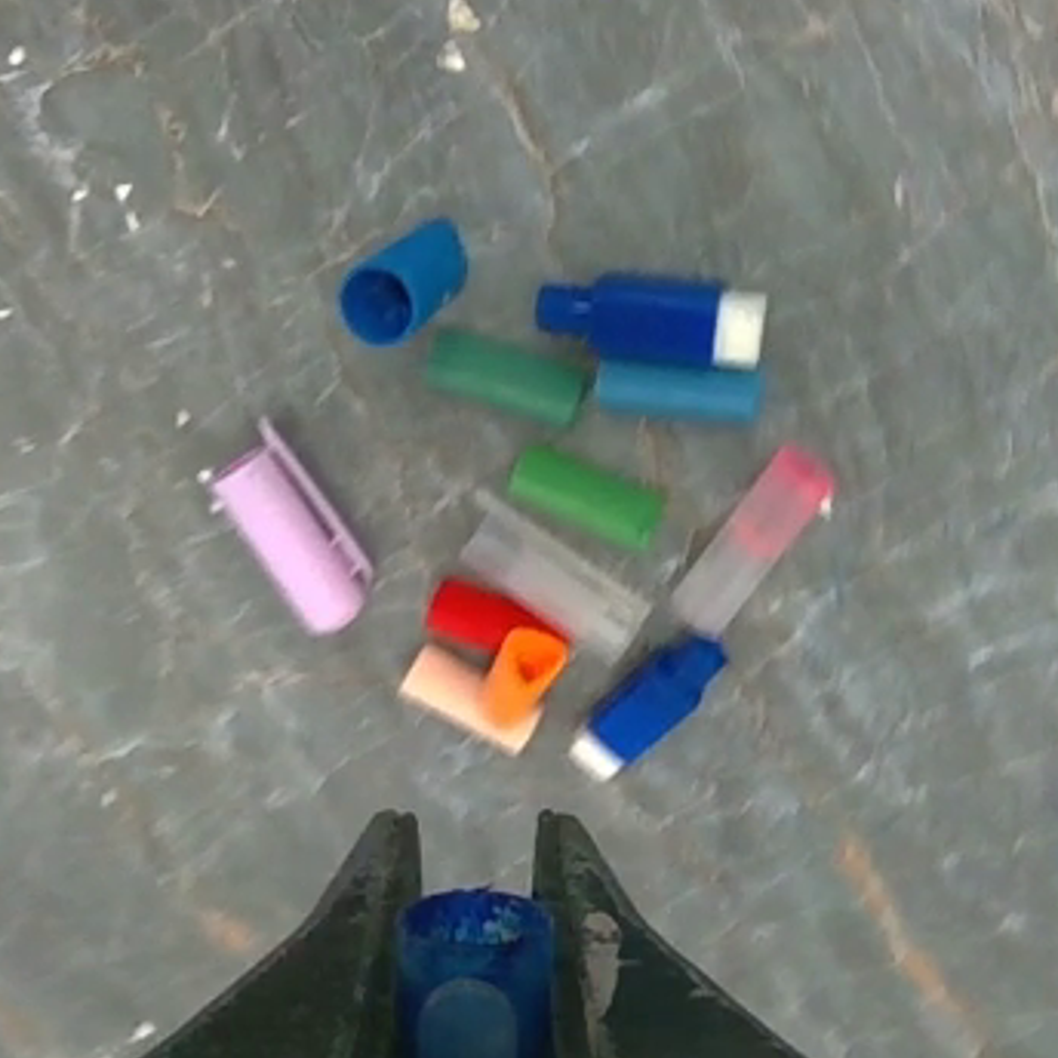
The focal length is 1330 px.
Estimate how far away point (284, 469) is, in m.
0.274
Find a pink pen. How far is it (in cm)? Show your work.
Position in the image: (309, 552)
Opposite edges: (241, 458), (356, 617)
Apparent size = √((356 - 241)² + (617 - 458)²) = 196 px
Physical size ≈ 4.0 cm
Distance = focal length × physical size / apparent size = 1330 × 4.0 / 196 = 27.1 cm
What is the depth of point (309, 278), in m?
0.264
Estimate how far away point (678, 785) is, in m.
0.299
